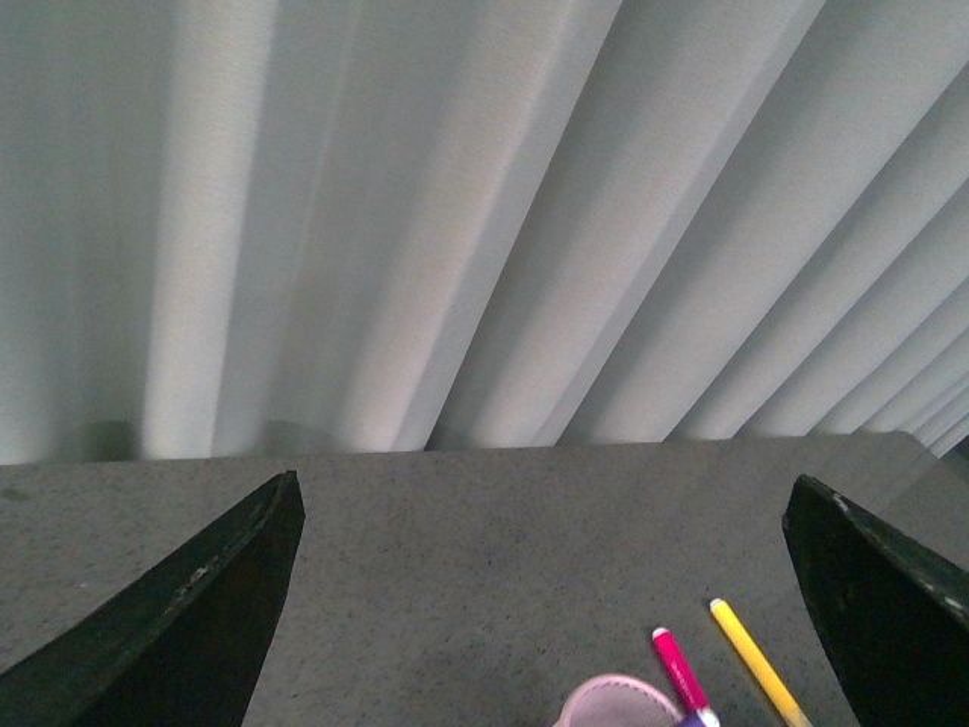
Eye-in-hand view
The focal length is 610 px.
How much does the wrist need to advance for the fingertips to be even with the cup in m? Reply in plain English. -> To be level with the cup, the gripper must still advance 0.133 meters.
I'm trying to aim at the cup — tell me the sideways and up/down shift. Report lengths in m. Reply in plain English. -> The in-plane displacement between the gripper axis and the cup amounts to 0.066 meters to the right and 0.277 meters down.
